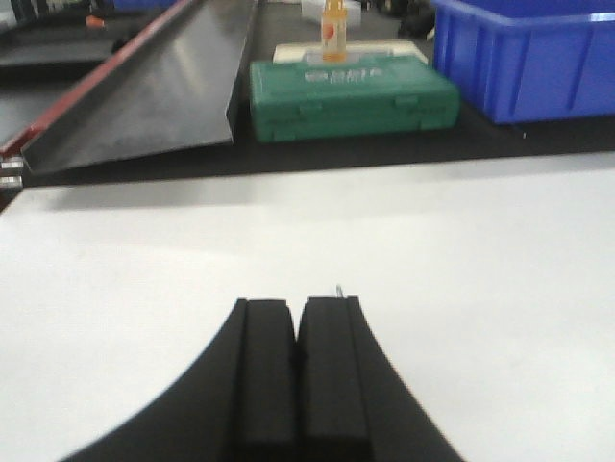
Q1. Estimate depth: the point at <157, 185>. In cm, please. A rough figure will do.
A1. I'd estimate 76 cm.

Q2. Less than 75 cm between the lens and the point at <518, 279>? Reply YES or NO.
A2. YES

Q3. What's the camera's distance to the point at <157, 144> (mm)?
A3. That's 690 mm.

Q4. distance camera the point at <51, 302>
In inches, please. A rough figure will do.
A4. 20 in, roughly.

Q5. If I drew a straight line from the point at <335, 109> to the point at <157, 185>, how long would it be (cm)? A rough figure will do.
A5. Looks like 31 cm.

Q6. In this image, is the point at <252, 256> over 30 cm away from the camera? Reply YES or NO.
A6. YES

